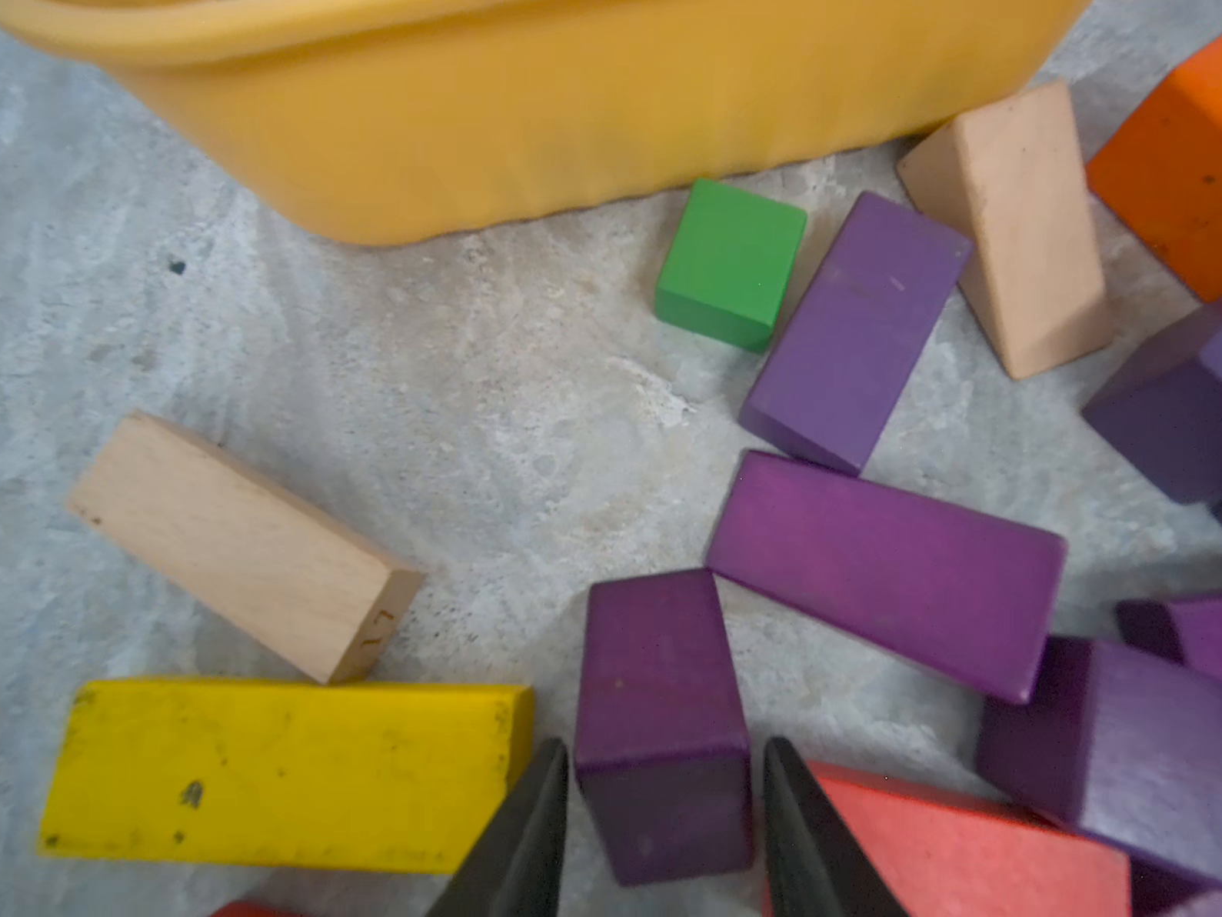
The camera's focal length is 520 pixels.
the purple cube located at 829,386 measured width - 2.8 cm
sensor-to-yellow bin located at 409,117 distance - 9.7 cm
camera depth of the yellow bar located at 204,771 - 10.0 cm
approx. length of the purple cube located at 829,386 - 6.2 cm
